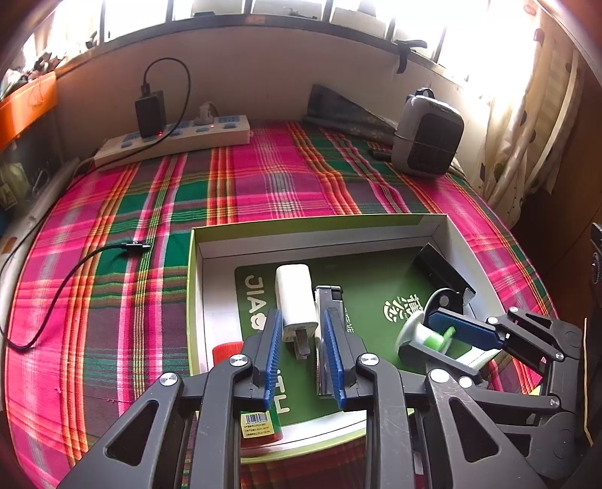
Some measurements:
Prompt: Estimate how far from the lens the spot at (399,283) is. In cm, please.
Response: 18.6 cm.

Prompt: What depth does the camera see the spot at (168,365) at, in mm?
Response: 121 mm.

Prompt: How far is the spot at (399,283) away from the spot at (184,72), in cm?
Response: 44.5 cm.

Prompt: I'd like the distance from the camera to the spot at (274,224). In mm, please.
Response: 165 mm.

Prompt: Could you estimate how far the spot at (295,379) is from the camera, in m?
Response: 0.129 m.

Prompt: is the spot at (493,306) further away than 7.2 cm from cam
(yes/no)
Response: Yes.

